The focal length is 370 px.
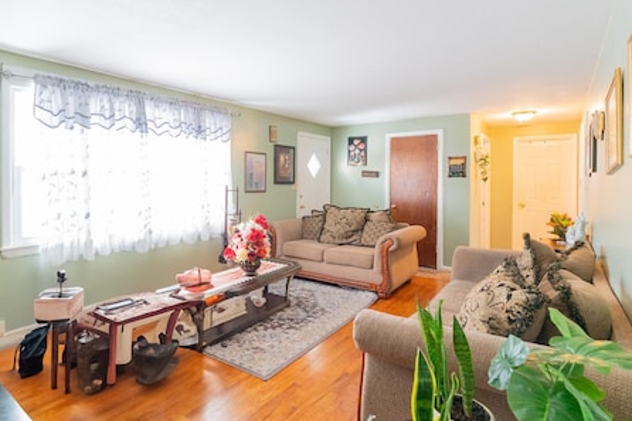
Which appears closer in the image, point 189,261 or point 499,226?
point 189,261

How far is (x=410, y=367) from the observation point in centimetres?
156

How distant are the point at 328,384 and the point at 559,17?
2.58m

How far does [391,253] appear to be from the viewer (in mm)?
4191

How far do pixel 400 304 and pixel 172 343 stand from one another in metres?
2.44

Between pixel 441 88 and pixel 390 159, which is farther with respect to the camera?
pixel 390 159

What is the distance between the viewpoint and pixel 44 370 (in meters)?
2.24

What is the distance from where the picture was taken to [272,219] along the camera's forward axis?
520cm

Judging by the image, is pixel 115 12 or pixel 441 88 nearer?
pixel 115 12

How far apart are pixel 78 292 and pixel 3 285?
84 cm

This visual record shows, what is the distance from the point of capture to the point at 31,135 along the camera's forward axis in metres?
2.53

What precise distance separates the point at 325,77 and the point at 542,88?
2284 millimetres

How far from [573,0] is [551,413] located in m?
2.23

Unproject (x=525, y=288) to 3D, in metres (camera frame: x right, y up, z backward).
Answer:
(0.85, -0.31, -1.72)

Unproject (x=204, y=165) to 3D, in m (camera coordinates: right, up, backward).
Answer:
(-1.25, 0.51, -3.89)

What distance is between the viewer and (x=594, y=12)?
7.41 ft

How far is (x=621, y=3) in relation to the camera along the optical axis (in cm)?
189

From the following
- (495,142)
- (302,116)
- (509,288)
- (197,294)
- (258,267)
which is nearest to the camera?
(509,288)

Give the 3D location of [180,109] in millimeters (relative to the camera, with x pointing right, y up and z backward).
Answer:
(-1413, 1046, -3559)

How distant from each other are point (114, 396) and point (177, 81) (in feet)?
8.62

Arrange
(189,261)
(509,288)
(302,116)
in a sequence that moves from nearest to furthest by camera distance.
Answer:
(509,288)
(189,261)
(302,116)

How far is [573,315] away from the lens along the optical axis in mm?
1644

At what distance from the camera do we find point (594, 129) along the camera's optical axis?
10.1ft
